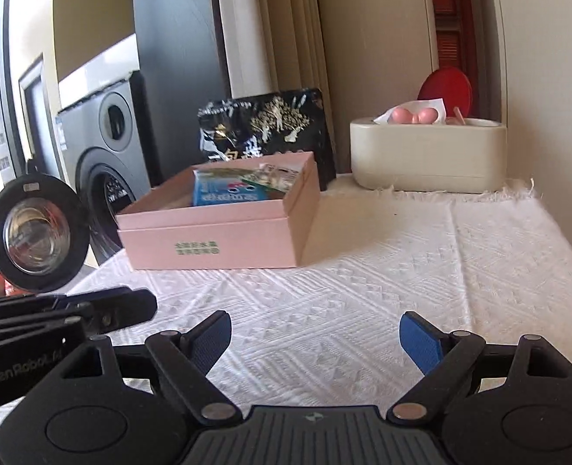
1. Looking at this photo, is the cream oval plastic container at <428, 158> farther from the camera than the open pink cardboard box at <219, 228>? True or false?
true
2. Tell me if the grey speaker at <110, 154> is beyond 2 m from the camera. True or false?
false
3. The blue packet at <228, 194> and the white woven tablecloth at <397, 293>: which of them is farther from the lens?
the blue packet
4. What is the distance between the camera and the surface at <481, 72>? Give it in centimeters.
around 94 cm
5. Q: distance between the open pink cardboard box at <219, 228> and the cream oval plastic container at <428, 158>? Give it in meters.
around 0.30 m
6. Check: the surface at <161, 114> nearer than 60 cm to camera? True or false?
false
